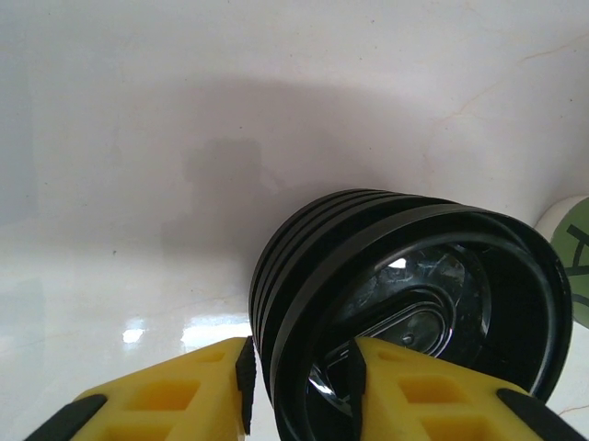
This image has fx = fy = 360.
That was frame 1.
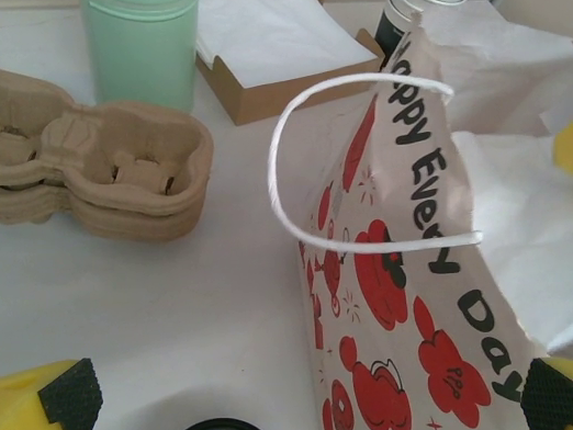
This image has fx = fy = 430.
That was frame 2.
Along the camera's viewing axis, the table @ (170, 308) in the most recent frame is 37.4 cm out.
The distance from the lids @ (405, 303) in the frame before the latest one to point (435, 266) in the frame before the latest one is 1.5 cm.
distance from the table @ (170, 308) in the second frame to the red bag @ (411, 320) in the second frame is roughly 23.8 cm
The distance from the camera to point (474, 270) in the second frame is 14.8 cm.
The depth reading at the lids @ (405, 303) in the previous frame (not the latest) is 11.3 cm.
